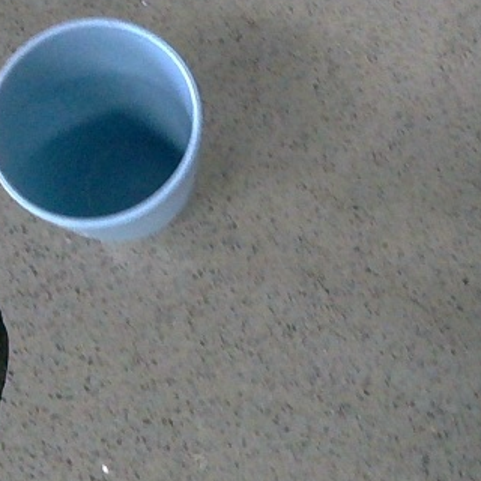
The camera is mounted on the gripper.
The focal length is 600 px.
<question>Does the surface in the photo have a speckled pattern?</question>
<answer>Yes, it does</answer>
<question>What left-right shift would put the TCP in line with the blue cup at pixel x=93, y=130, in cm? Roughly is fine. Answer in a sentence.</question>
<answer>It comes to 6 cm left.</answer>
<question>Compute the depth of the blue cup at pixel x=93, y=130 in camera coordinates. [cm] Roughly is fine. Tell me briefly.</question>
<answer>Maybe 30 cm.</answer>
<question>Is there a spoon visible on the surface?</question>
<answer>No, there is no spoon visible on the surface.</answer>
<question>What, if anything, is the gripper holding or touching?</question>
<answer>Nothing visible</answer>
